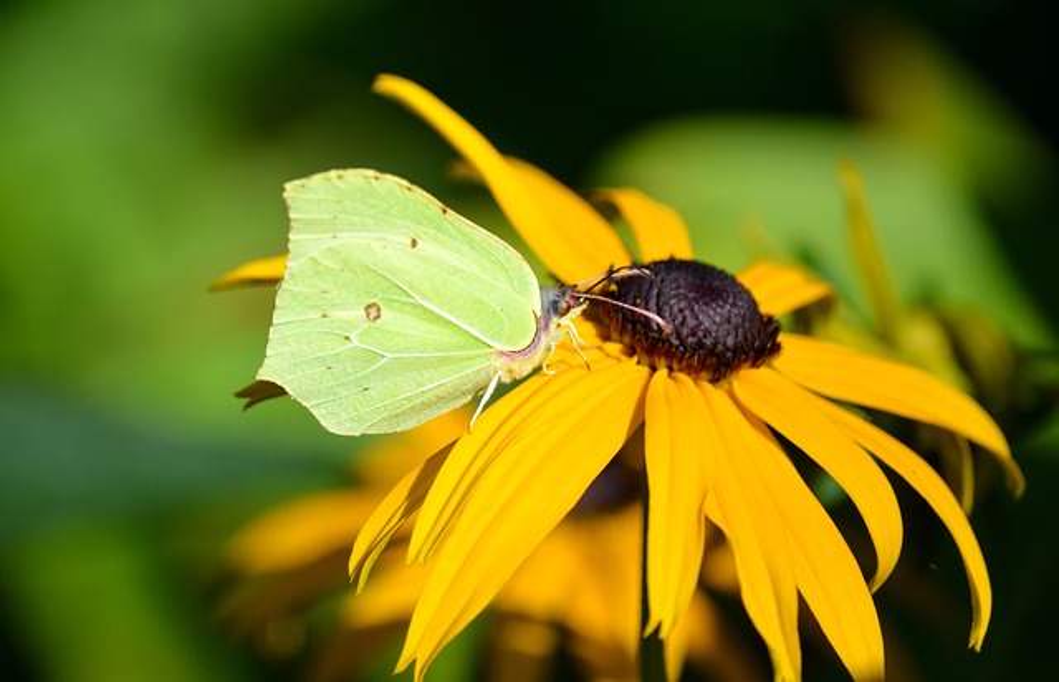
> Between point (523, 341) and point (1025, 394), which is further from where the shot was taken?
point (1025, 394)
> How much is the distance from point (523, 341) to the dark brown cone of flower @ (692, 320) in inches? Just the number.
0.7
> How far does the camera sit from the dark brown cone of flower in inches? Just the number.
7.8
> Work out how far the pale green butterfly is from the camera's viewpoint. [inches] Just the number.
8.1
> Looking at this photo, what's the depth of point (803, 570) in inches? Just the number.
7.1
